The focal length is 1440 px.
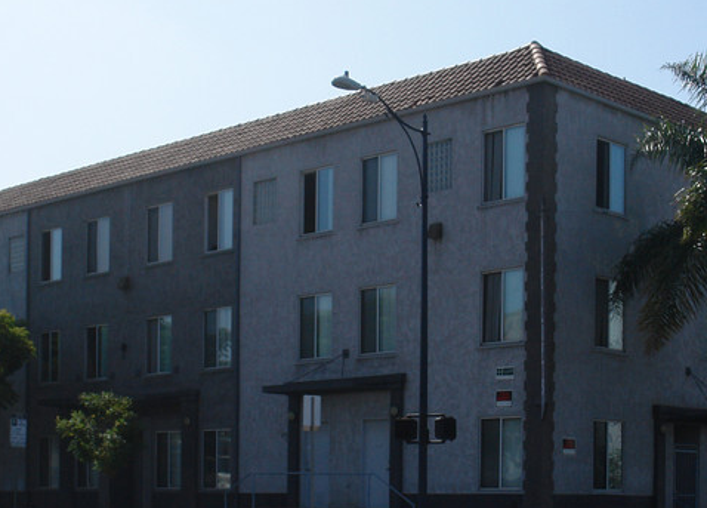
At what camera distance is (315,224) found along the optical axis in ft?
117

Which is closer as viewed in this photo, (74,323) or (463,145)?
(463,145)

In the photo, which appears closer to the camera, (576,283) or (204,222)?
(576,283)

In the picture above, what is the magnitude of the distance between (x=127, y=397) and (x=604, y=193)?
14620 millimetres

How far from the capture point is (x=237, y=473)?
120ft

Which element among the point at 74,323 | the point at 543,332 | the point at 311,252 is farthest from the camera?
the point at 74,323

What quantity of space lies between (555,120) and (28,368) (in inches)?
872

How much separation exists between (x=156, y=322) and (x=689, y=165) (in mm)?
18131

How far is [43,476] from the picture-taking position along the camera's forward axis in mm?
44086

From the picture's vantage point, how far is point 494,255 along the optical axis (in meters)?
30.5

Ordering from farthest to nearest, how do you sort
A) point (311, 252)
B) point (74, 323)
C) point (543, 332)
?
point (74, 323) → point (311, 252) → point (543, 332)

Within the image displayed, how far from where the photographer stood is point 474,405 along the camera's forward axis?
100ft

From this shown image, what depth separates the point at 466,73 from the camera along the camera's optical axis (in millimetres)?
32724

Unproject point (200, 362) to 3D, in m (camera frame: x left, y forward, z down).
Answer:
(4.06, 38.45, 2.88)

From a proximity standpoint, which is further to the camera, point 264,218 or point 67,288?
point 67,288

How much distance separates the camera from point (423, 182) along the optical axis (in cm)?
2763

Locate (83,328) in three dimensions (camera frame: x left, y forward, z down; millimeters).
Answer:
(8005, 43272, 2216)

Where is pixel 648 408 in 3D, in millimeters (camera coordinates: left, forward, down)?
(-6616, 31775, 3444)

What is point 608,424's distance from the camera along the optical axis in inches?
1211

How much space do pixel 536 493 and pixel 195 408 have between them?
40.3 ft

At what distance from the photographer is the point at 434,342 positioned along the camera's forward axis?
3150cm

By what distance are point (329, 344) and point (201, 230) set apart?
6328 mm

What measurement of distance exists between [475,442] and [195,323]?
1103 cm
